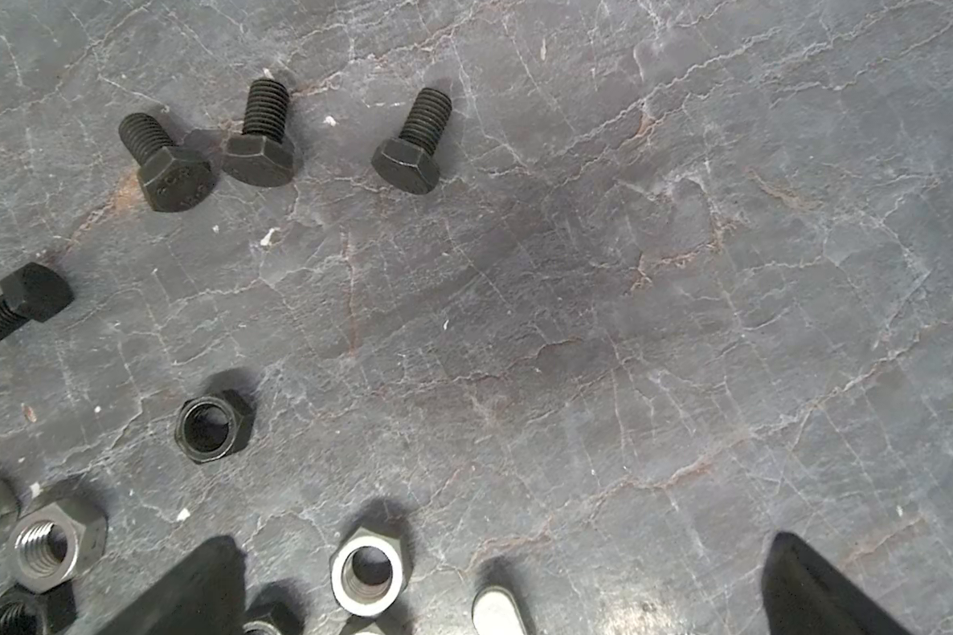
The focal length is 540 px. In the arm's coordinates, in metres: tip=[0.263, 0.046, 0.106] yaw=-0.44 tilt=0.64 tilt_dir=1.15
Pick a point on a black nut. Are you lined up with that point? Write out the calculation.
Black nut: at (214, 425)
Going straight down, the gripper lands at: (500, 470)
Gap right in the picture: about -0.099 m
Gap up in the picture: about 0.015 m
Picture right, in the arm's axes = (cos(yaw), sin(yaw)) = (cos(-0.44), sin(-0.44)) = (0.905, -0.426)
Picture up, in the arm's axes = (-sin(yaw), cos(yaw)) = (0.426, 0.905)
Move = gap right * picture right + gap up * picture up = -0.099 * (0.905, -0.426) + 0.015 * (0.426, 0.905) = (-0.083, 0.056) m
Target = tip + move = (0.263, 0.046) + (-0.083, 0.056) = (0.180, 0.102) m
Distance to move = sqrt((-0.083)^2 + 0.056^2) = 0.100 m
Lined up (within 0.02 m)? 0.100 >= 0.02, so no
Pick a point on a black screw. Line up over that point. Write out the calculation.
Black screw: at (37, 292)
Going straight down, the gripper lands at: (500, 470)
Gap right in the picture: about -0.157 m
Gap up in the picture: about 0.058 m
Picture right, in the arm's axes = (cos(yaw), sin(yaw)) = (cos(-0.44), sin(-0.44)) = (0.905, -0.426)
Picture up, in the arm's axes = (-sin(yaw), cos(yaw)) = (0.426, 0.905)
Move = gap right * picture right + gap up * picture up = -0.157 * (0.905, -0.426) + 0.058 * (0.426, 0.905) = (-0.117, 0.119) m
Target = tip + move = (0.263, 0.046) + (-0.117, 0.119) = (0.146, 0.165) m
Distance to move = sqrt((-0.117)^2 + 0.119^2) = 0.167 m
Already lined up (within 0.02 m)? 0.167 >= 0.02, so no
